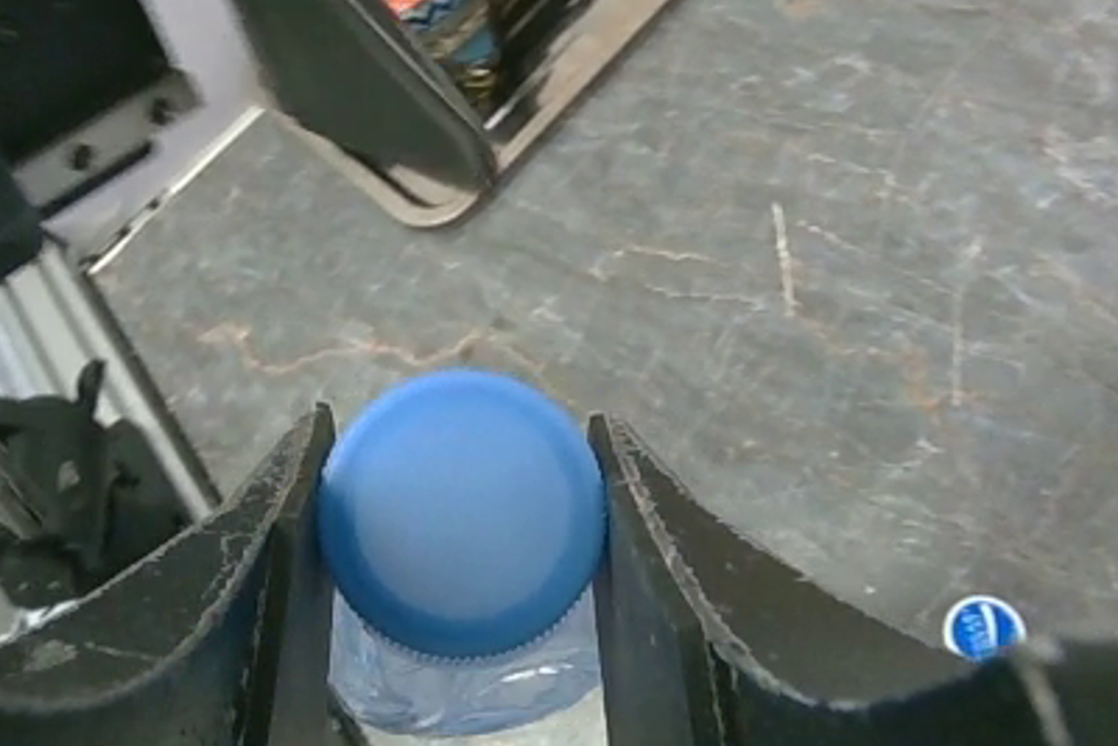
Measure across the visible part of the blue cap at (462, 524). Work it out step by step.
Physical size ≈ 3.1 cm
Endpoints: (462, 370), (462, 657)
Size in pixels = 657 - 370 = 287 px
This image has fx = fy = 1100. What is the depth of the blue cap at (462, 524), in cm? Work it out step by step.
Distance = focal length * physical size / size in pixels = 1100 * 3.1 / 287 = 11.9 cm
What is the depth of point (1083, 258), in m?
0.493
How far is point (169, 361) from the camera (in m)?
0.695
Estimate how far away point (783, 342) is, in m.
0.532
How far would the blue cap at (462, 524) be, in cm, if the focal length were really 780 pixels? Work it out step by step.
Distance = focal length * physical size / size in pixels = 780 * 3.1 / 287 = 8.4 cm
